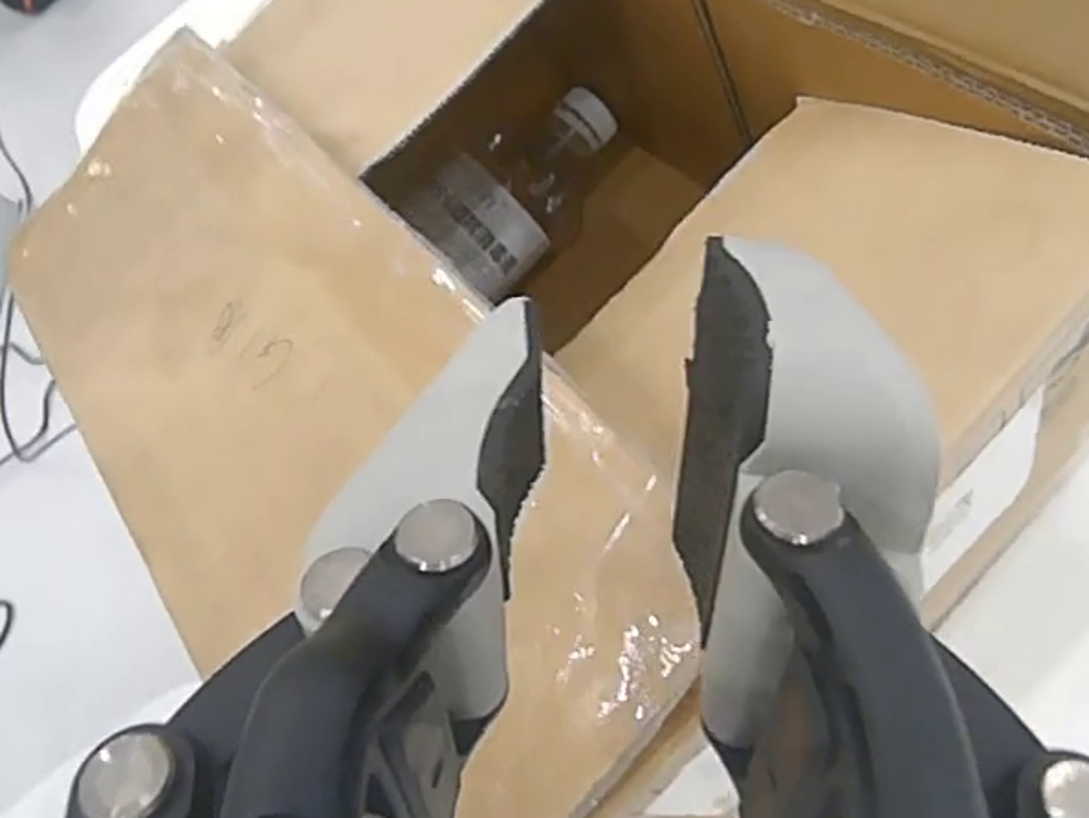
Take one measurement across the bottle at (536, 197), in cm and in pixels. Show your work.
Physical size ≈ 5.9 cm
Edges: (487, 141), (571, 238)
Size in the image = √((571 - 487)² + (238 - 141)²) = 128 px
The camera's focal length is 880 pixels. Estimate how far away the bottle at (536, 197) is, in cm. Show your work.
Depth = focal length · physical size / size in the image = 880 · 5.9 / 128 = 40.6 cm
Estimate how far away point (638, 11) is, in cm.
31.3
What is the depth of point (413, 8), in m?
0.31
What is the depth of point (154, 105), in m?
0.32
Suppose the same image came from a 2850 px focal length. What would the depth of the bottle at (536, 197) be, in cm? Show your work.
Depth = focal length · physical size / size in the image = 2850 · 5.9 / 128 = 131.4 cm
